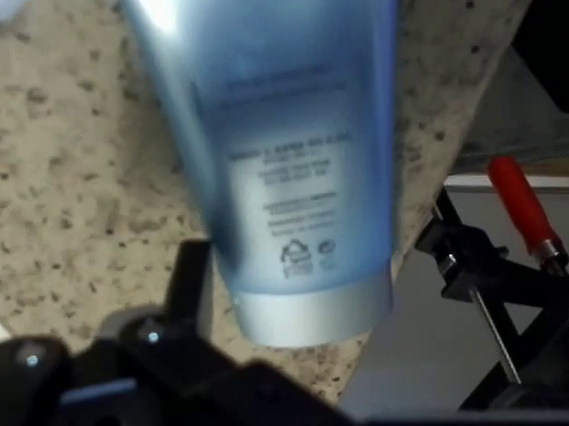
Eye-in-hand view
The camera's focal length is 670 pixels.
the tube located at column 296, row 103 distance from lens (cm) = 12.9
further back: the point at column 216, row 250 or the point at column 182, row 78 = point at column 216, row 250
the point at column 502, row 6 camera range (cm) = 14.0
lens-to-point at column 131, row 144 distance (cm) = 15.5
